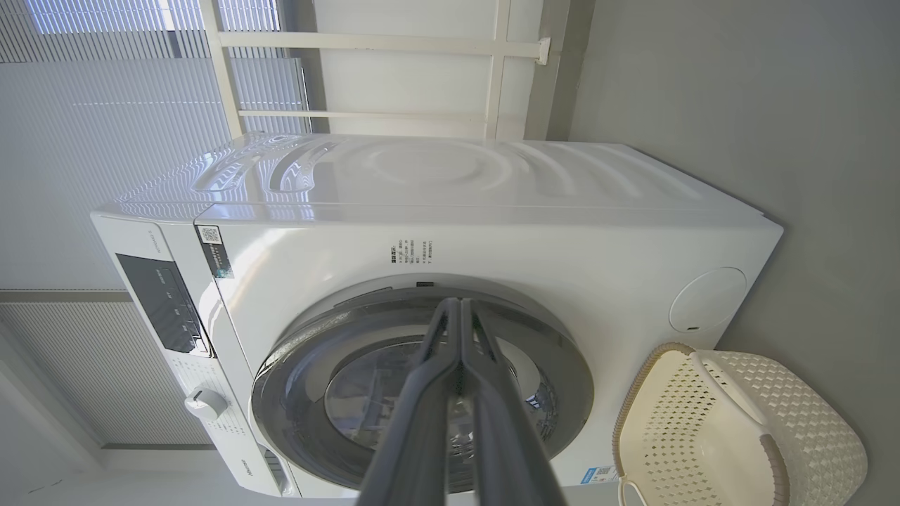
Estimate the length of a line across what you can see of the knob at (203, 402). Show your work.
Physical size: about 5.2 cm
Endpoints: (192, 391), (218, 417)
Size in the image = sqrt((218 - 192)^2 + (417 - 391)^2) = 37 px
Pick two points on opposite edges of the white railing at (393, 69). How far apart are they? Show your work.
Physical size: about 75.3 cm
Endpoints: (214, 69), (503, 69)
Size in the image = 503 - 214 = 289 px
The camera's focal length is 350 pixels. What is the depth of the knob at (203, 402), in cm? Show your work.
Distance from the camera = focal length * physical size / size in the image = 350 * 5.2 / 37 = 49.2 cm
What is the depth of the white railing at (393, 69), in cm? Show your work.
Distance from the camera = focal length * physical size / size in the image = 350 * 75.3 / 289 = 91.2 cm
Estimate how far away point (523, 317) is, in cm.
38.0
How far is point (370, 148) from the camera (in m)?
0.595
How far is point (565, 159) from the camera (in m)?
0.580
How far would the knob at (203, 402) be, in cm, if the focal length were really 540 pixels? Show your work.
Distance from the camera = focal length * physical size / size in the image = 540 * 5.2 / 37 = 75.9 cm
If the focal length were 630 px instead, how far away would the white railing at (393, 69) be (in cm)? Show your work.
Distance from the camera = focal length * physical size / size in the image = 630 * 75.3 / 289 = 164.1 cm
